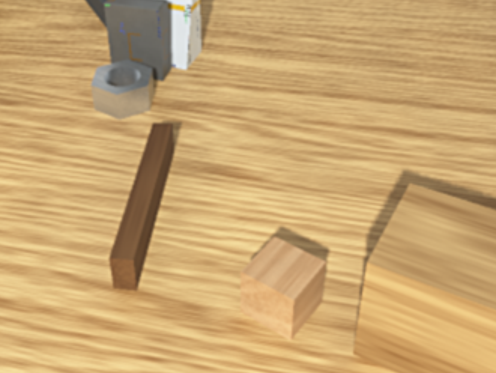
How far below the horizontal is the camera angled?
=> Around 41 deg
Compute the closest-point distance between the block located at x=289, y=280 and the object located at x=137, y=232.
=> Around 54 millimetres
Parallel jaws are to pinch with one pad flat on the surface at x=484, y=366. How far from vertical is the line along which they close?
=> Around 90 deg
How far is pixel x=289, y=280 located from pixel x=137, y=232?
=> Around 83 millimetres
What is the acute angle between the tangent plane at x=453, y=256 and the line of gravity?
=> Around 90 deg
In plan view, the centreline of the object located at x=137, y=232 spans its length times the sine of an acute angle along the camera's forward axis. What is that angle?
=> Around 85 deg
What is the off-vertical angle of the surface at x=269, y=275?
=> Around 89 deg
